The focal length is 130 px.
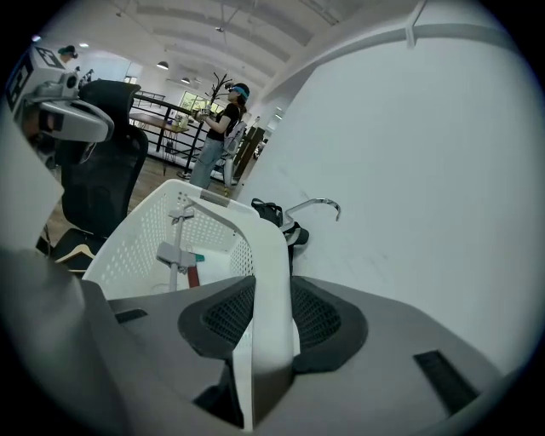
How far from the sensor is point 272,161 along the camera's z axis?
38.19 inches

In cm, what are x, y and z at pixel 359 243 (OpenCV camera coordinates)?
(23.1, 7.8, 30.6)

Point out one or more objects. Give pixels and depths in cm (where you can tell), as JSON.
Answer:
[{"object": "white perforated basket", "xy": [137, 248]}, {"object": "black bag", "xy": [274, 214], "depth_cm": 58.6}, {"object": "white plastic hanger", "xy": [268, 282]}, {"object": "red bar", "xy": [193, 276]}]

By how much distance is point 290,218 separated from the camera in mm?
565

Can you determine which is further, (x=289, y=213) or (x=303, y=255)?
(x=289, y=213)

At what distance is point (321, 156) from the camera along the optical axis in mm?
520

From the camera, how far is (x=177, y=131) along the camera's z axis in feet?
4.552

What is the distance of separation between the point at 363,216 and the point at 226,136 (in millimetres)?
1501

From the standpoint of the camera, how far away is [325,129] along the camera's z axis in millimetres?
534

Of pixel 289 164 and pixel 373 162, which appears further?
pixel 289 164

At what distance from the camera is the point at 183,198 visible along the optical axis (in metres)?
0.300

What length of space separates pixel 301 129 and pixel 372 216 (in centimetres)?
70.3

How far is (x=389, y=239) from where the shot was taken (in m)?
0.245

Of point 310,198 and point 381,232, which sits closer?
point 381,232

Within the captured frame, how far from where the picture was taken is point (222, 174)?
2.505 meters

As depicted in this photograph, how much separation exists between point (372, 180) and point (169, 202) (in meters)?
0.560

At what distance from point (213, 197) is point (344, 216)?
0.384 meters

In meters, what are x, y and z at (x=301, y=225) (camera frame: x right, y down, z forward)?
(0.110, 0.045, 0.514)
